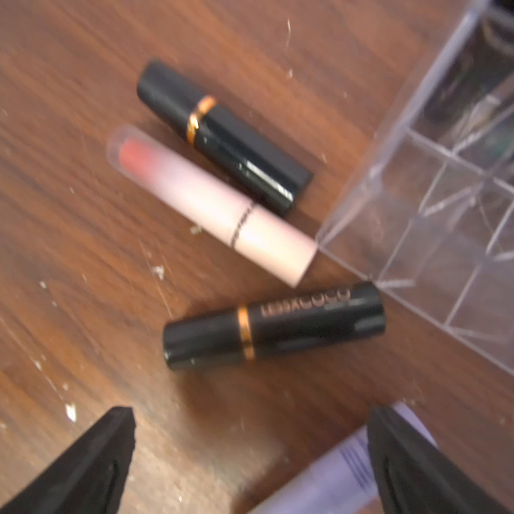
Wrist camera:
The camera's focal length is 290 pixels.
To be in line with the lilac tube seen at (x=321, y=480), the fingertips should slide 2.9 centimeters right.
In the tool frame, the up-or-down offset from the tool line to the lilac tube seen at (x=321, y=480) is 2.4 centimeters down.
